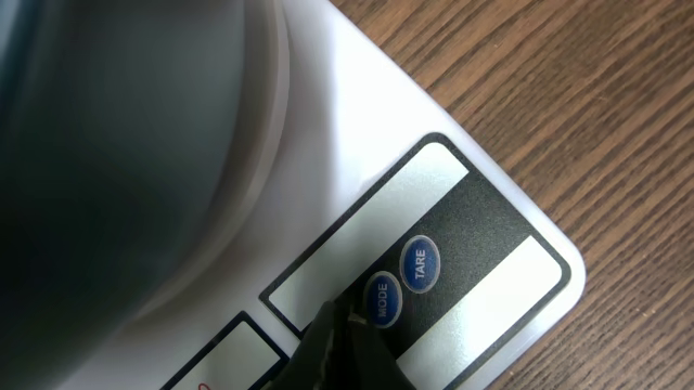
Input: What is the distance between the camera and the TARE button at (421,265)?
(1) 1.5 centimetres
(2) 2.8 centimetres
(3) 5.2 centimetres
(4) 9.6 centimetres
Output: 4
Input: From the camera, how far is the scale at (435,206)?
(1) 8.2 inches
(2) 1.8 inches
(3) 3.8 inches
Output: 3
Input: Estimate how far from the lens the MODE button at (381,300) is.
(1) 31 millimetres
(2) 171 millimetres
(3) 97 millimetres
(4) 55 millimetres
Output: 3
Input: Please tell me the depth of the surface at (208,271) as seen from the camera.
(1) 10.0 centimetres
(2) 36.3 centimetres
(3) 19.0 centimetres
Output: 1
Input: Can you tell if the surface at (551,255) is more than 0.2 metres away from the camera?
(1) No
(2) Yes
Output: 1
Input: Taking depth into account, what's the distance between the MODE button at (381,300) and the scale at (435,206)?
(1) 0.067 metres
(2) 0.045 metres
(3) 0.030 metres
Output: 3
